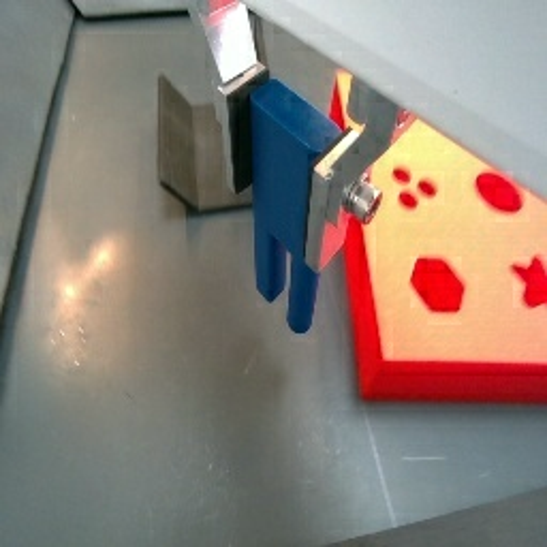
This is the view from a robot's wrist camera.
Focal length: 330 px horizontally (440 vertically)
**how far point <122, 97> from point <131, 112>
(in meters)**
0.025 meters.

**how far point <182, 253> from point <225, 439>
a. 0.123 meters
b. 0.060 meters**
a

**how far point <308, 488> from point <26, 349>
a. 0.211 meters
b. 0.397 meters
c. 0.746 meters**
a

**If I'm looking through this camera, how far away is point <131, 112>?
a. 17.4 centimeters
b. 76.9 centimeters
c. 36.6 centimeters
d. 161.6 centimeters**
c

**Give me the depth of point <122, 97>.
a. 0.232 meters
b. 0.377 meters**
b

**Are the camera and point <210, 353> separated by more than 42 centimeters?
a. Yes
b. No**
b

